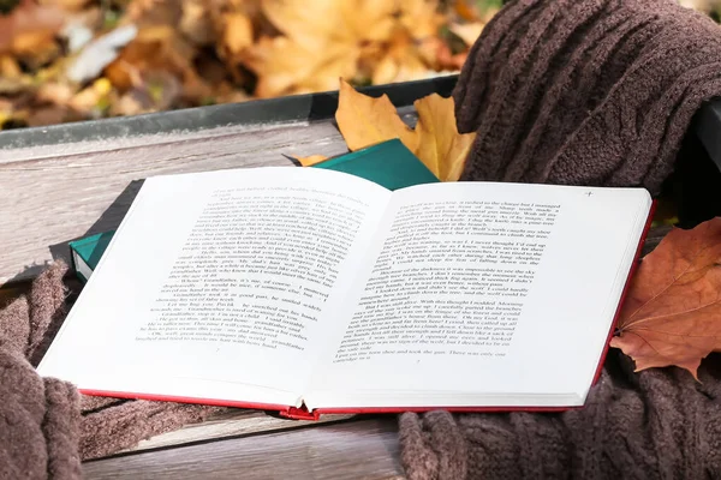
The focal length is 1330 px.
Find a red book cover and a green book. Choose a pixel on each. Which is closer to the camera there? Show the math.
Red book cover: at (315, 417), depth ≈ 60.5 cm
Green book: at (362, 165), depth ≈ 75.3 cm
Compare the depths: 60.5 < 75.3
Closer: red book cover
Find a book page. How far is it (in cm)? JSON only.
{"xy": [218, 285], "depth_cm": 65.3}
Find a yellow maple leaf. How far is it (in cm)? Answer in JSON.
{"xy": [389, 126], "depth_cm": 80.7}
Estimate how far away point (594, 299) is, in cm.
62.2
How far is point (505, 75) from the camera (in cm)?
76.5
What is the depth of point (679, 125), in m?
0.66
